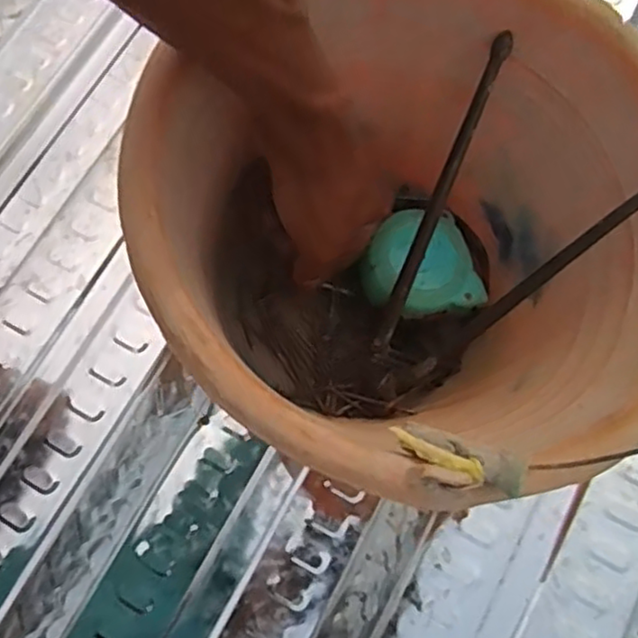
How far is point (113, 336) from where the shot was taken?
0.46m

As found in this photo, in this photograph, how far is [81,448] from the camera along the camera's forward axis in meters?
0.44

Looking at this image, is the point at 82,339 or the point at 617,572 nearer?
the point at 617,572

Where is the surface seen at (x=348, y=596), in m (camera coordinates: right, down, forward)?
(0.019, 0.183, 0.445)

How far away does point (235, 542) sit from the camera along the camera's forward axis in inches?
18.09

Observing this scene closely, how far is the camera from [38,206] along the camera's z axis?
1.799 ft

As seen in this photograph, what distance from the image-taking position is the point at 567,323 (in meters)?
0.40

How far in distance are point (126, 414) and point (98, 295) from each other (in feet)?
0.28

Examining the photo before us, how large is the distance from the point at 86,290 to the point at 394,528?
0.27 metres

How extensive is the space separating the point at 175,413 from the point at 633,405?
0.958ft

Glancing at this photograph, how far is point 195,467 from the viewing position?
1.579 ft

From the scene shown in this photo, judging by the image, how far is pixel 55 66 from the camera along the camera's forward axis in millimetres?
586

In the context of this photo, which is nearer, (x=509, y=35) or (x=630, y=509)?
(x=509, y=35)

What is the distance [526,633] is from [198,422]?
25.0 centimetres

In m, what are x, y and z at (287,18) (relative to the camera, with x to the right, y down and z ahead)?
(-0.011, -0.108, 0.242)

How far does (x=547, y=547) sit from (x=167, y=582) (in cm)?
24.9

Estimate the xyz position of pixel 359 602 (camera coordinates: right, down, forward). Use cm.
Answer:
(2.6, 18.6, 44.2)

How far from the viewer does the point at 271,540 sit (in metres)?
0.46

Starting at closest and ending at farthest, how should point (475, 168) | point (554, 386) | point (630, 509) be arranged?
point (554, 386)
point (630, 509)
point (475, 168)

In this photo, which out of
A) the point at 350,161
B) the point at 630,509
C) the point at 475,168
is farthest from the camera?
the point at 475,168

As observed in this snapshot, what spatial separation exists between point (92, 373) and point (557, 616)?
0.33m

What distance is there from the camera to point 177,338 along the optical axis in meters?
0.26
